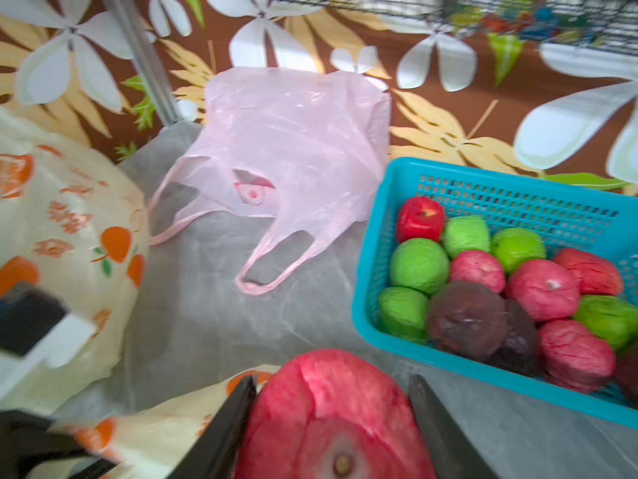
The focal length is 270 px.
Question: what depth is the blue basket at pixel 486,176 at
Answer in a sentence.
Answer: That's 14.1 in.

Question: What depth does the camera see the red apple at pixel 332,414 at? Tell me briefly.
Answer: About 3.0 in.

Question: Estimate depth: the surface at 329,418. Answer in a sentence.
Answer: Its depth is about 3.0 in.

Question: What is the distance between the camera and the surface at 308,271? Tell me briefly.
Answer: 16.0 in from the camera.

